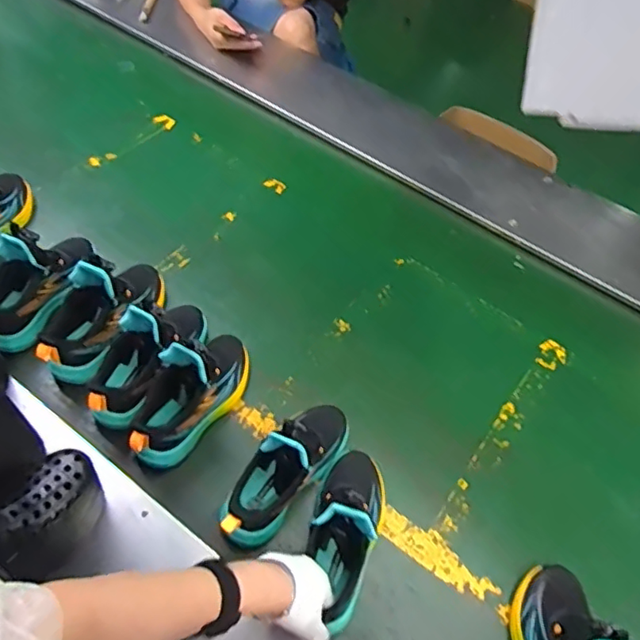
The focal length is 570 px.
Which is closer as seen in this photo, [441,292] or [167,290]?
[167,290]

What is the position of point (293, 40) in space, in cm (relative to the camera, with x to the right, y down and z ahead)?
(-6.6, -69.6, 143.9)

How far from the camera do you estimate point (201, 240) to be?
101.4cm

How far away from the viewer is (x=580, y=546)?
0.753 metres

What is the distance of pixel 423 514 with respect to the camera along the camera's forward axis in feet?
2.499

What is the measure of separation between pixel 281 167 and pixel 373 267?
0.968 ft

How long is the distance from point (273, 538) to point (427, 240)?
23.41 inches

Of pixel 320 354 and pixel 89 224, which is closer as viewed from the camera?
pixel 320 354

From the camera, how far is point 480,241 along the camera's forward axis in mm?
1073

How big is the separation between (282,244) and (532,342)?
0.457 m

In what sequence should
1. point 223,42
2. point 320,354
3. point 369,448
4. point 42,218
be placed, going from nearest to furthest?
1. point 369,448
2. point 320,354
3. point 42,218
4. point 223,42

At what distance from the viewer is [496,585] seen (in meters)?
0.711

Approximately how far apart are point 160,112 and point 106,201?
0.963 feet

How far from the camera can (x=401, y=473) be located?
801 millimetres

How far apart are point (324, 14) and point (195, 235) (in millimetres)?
826

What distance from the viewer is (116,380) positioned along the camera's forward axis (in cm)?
78.7

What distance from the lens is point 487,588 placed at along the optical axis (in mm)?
708

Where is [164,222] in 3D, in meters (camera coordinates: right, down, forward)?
(-0.282, -0.176, 1.032)

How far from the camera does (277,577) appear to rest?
52.2cm

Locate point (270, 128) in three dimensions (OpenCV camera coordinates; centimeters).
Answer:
(-10.3, -39.1, 117.7)

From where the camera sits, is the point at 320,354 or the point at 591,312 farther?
the point at 591,312

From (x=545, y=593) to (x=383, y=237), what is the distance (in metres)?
0.627

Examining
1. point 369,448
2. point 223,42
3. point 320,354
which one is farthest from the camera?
point 223,42
